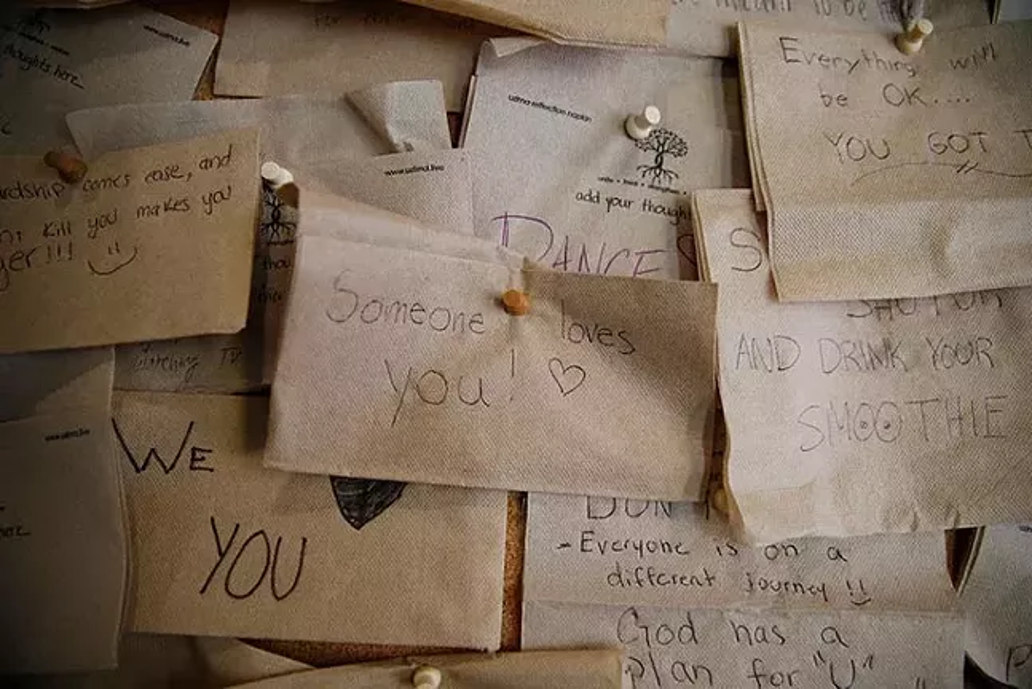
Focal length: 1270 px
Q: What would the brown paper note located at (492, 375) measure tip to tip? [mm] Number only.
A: 153
